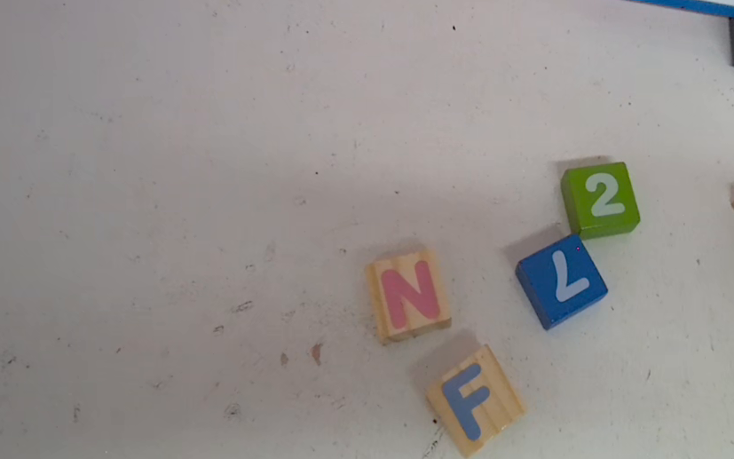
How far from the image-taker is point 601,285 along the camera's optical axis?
23.9 centimetres

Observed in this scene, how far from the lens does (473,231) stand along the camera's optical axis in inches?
10.54

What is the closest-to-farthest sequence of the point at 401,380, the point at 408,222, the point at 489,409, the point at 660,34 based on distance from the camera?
the point at 489,409 → the point at 401,380 → the point at 408,222 → the point at 660,34

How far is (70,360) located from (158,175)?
0.245ft

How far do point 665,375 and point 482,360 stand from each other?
0.083 m

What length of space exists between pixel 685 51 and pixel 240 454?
0.907ft

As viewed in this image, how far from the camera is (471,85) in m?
0.294

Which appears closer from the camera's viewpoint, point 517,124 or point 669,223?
point 669,223

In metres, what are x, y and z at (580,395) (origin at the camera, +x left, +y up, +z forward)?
(-0.089, -0.066, 0.238)

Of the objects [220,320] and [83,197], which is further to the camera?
[83,197]

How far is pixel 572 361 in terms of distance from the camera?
9.58 inches

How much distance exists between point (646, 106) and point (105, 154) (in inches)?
9.73

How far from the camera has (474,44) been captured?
302 mm

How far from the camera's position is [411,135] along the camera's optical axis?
0.287 m

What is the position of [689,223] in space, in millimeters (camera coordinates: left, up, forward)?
(-154, 3, 258)

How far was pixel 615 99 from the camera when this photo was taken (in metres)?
0.284

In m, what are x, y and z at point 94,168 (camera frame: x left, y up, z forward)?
(0.105, 0.024, 0.295)

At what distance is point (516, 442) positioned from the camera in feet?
0.773

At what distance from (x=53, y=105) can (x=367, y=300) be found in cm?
15.6

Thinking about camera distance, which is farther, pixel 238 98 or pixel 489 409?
pixel 238 98

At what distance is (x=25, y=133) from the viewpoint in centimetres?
30.3

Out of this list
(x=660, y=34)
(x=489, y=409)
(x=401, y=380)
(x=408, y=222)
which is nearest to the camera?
(x=489, y=409)

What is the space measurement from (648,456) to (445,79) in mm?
189
